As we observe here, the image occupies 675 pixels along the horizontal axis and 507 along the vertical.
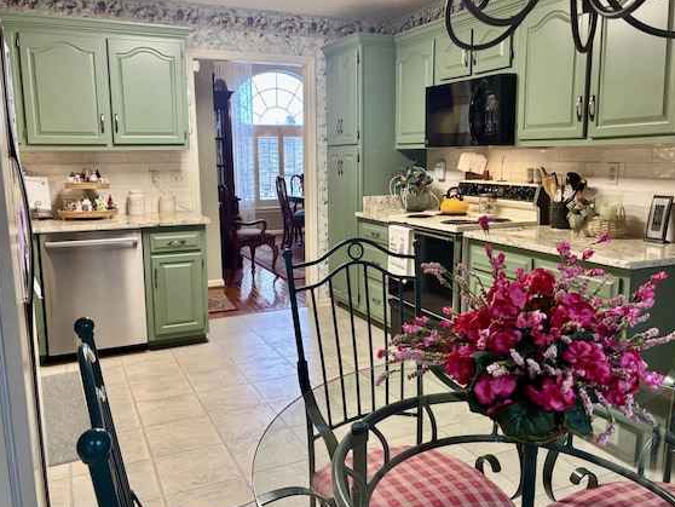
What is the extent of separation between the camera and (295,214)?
792cm

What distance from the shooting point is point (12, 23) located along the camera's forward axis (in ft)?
12.5

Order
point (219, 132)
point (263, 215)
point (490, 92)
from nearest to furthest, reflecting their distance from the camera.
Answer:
point (490, 92) → point (219, 132) → point (263, 215)

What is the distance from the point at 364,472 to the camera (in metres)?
1.36

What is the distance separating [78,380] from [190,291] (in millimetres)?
928

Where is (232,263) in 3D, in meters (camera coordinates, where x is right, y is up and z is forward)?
(-1.13, -0.10, 6.48)

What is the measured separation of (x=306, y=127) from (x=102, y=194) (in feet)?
5.91

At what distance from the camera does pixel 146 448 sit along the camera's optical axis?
2.82 metres

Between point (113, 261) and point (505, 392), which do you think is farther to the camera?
point (113, 261)

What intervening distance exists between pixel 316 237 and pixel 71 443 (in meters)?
2.96

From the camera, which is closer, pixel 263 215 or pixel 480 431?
pixel 480 431

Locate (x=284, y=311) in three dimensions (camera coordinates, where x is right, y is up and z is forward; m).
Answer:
(-0.45, -0.50, 5.18)

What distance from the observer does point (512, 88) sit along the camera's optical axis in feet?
11.6

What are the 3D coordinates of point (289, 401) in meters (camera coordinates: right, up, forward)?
(-0.26, -0.81, 3.29)

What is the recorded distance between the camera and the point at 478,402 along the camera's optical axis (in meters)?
1.20

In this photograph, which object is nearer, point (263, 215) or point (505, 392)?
point (505, 392)

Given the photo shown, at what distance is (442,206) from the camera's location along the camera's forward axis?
4385mm

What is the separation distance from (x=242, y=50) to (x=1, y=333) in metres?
3.90

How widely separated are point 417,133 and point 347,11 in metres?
1.27

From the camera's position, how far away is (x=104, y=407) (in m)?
1.13

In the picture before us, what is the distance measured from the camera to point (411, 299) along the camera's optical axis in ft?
13.5

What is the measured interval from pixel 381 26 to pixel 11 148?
13.8 ft

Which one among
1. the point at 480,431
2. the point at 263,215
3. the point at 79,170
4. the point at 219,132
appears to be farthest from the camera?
the point at 263,215
